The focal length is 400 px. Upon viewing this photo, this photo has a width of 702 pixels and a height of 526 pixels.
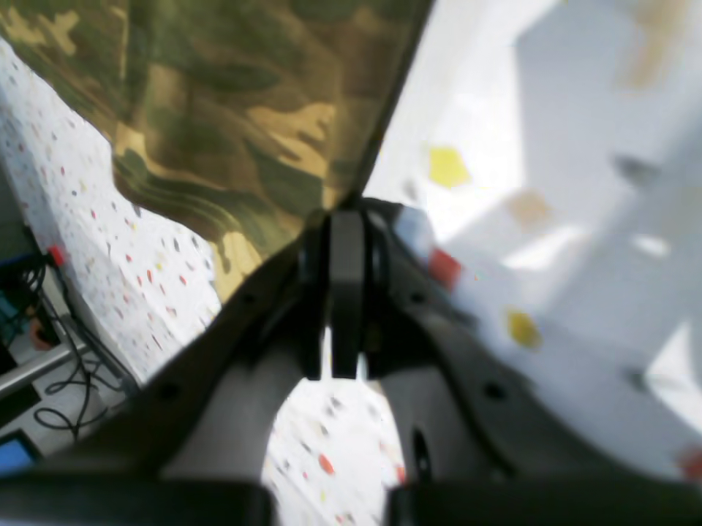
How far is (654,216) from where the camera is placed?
73 millimetres

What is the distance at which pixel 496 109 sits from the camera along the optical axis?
8.5 centimetres

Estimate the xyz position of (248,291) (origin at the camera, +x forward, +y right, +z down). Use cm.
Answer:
(8.8, -2.3, 0.6)

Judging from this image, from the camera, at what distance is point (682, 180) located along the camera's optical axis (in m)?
0.07

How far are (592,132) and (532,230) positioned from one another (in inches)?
0.91

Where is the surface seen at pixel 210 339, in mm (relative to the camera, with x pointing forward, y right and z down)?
(73, -26, 14)

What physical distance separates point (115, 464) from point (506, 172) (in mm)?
88

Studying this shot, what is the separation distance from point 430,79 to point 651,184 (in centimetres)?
5.0

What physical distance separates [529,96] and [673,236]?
0.121ft

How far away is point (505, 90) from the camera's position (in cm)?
8.2

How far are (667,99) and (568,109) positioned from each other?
1.5 centimetres

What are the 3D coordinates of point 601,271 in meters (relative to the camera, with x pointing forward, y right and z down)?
(0.083, 0.052, 0.002)

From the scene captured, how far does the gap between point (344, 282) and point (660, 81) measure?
66 mm

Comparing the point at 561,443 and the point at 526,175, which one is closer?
the point at 561,443

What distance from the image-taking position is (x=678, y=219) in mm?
71

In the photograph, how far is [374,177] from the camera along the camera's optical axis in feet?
0.35

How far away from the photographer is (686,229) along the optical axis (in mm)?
71

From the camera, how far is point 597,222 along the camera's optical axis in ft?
0.26

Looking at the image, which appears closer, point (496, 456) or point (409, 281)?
point (496, 456)

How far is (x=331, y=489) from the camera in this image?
8.49 inches

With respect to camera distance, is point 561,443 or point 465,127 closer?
point 561,443
